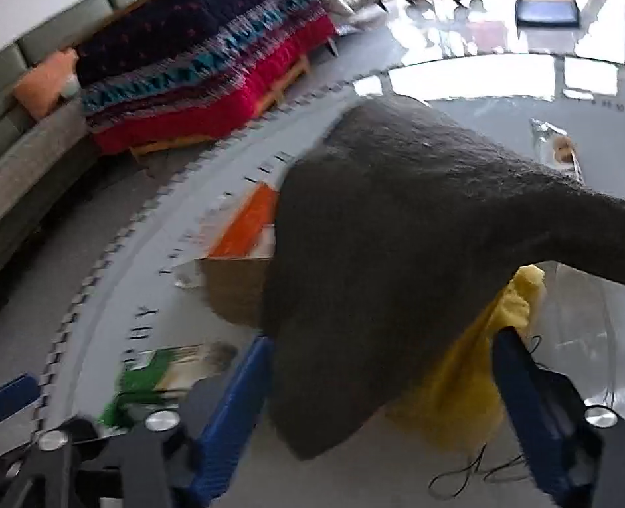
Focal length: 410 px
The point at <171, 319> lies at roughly 295 millimeters from the camera.
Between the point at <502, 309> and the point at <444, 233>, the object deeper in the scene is the point at <502, 309>.
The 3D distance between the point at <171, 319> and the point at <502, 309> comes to 234 millimeters.
